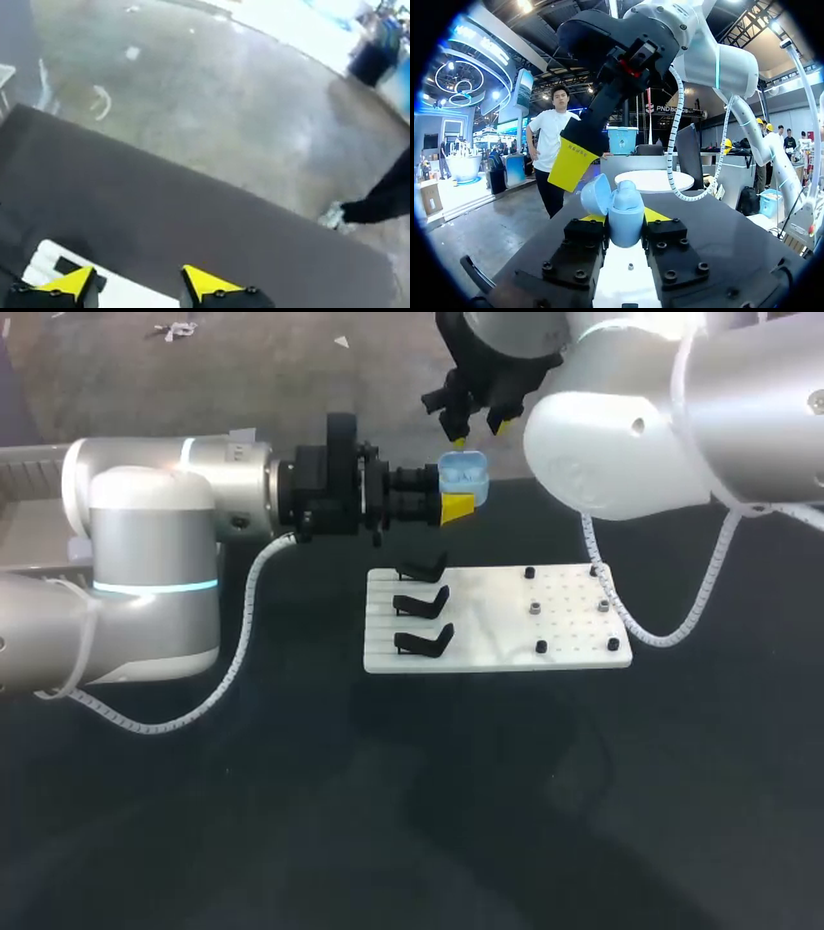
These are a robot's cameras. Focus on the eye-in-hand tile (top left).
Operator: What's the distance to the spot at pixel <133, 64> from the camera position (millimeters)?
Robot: 1584 millimeters.
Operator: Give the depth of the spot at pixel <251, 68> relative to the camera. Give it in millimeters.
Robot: 1893 millimeters.
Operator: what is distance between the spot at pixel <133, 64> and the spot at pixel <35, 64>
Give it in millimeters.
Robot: 673 millimeters.
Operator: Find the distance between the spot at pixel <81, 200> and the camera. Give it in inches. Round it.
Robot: 12 inches.
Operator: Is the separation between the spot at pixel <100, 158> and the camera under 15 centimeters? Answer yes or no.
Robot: No.
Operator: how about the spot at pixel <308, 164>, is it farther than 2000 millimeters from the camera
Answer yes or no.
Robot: No.
